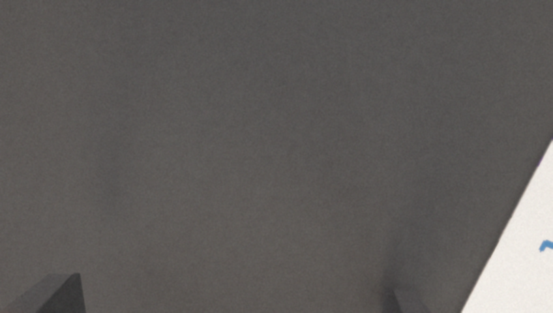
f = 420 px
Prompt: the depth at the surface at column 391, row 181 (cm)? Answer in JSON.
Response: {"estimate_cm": 9.5}

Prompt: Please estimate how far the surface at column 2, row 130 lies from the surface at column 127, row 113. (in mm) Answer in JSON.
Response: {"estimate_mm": 40}

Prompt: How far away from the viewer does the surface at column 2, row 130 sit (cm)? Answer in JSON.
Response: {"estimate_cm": 11.8}

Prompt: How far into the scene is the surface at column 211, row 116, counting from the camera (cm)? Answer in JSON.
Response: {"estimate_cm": 10.4}

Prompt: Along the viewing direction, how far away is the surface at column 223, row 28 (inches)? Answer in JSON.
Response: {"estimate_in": 4.0}

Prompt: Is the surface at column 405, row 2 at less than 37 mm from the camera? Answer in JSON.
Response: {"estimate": false}

